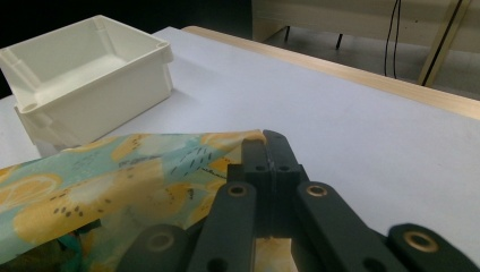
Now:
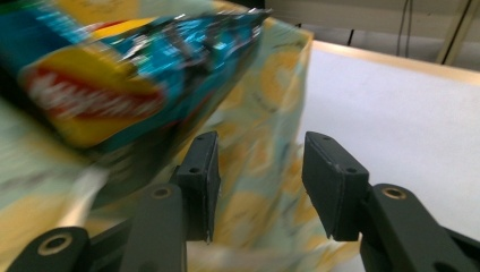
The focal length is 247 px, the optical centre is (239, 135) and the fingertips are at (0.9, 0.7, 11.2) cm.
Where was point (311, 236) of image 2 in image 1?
out of view
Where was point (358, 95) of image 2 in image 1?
[340, 125]
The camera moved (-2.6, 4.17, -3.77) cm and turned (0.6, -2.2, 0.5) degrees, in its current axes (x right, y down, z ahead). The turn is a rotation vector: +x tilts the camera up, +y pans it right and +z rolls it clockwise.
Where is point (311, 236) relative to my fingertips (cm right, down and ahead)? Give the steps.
Same point in image 1: out of view, so can't triangulate
Estimated depth ≈ 18.6 cm
Right of the camera = (x − centre x) × depth ÷ focal length = (311 − 239) × 18.6 ÷ 247 = 5.4 cm
Down from the camera = (y − centre y) × depth ÷ focal length = (236 − 135) × 18.6 ÷ 247 = 7.6 cm
Offset = (right, down, depth) − fingertips = (5.4, 7.6, 18.6) − (0.9, 0.7, 11.2) = (4.5, 6.9, 7.4) cm
Between the fingers? no
